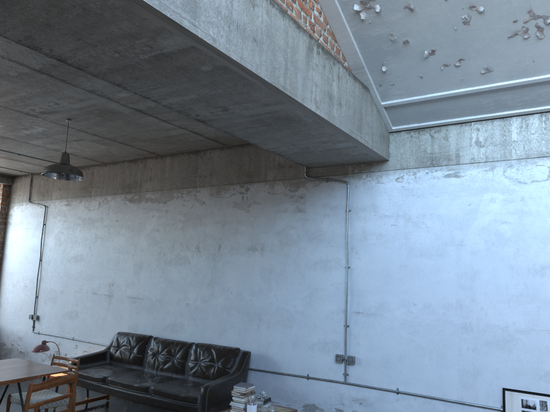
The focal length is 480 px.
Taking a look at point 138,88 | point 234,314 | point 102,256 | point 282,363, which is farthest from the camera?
point 102,256

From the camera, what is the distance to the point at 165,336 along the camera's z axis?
23.8 ft

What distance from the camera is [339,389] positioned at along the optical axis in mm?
5658

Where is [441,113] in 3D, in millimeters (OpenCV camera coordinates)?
(1852, -1032, 5307)

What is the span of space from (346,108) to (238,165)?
2604mm

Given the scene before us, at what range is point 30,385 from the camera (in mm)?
4234

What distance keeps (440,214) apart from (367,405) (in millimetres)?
2331

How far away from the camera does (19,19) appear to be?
2.74 meters

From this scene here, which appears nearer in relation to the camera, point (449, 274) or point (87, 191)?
point (449, 274)

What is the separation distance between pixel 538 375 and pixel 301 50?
3805 millimetres

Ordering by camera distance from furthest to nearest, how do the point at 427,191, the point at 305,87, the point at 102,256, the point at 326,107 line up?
the point at 102,256, the point at 427,191, the point at 326,107, the point at 305,87

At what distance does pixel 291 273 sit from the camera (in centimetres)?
622

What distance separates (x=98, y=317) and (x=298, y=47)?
6179 millimetres

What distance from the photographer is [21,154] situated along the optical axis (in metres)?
8.15

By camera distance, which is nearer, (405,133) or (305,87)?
(305,87)

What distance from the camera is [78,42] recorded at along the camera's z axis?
3.00m

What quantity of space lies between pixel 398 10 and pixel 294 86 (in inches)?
55.1

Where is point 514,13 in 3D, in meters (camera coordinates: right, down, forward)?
(2.07, -1.67, 4.11)

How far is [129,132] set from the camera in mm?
6620

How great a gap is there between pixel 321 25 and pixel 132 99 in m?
2.24

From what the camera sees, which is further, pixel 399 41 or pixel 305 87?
pixel 399 41

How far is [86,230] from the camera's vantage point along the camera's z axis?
8614 millimetres

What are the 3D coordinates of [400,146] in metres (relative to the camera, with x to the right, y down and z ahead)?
(1.50, -0.71, 5.67)
